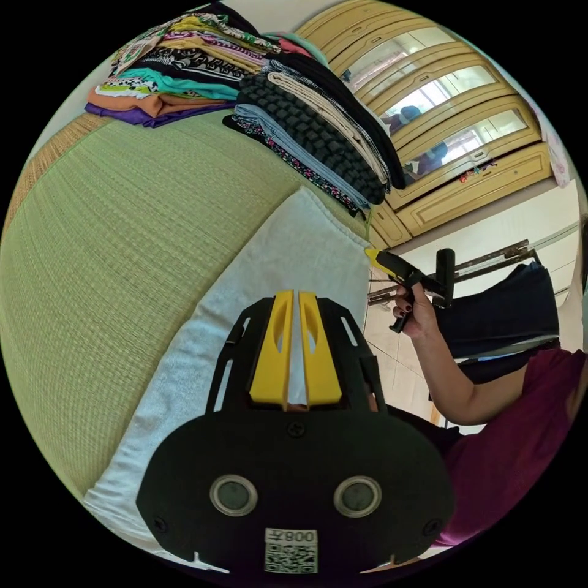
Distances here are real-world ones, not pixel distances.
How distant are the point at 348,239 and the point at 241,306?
0.327m

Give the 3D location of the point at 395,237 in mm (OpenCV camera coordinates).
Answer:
(1198, -758, 1814)

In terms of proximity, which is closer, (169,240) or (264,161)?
(169,240)

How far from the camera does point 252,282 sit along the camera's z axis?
0.265m

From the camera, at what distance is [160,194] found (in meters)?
0.208

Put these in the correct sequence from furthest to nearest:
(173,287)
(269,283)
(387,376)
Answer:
(387,376), (269,283), (173,287)

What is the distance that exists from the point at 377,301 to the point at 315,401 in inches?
65.86

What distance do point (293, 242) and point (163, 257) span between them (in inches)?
9.25

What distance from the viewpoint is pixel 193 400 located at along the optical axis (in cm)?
16.4

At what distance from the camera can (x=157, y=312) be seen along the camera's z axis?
0.184 metres

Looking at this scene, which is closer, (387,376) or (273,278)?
(273,278)

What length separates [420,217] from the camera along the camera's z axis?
4.722 feet

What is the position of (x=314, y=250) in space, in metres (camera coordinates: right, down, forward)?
(0.037, -0.104, 0.356)

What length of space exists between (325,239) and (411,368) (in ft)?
8.334

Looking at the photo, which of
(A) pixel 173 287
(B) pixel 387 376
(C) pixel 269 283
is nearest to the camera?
(A) pixel 173 287

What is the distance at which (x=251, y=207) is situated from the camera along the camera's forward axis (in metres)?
0.303

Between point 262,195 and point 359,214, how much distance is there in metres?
0.348

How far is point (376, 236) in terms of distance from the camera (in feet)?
6.214

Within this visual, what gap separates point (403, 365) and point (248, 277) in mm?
2378

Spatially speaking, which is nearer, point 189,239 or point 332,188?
point 189,239

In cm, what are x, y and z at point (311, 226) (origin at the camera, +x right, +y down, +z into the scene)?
(3.3, -16.6, 36.9)

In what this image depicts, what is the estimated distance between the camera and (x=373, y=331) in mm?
1628

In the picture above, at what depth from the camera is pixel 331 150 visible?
327mm
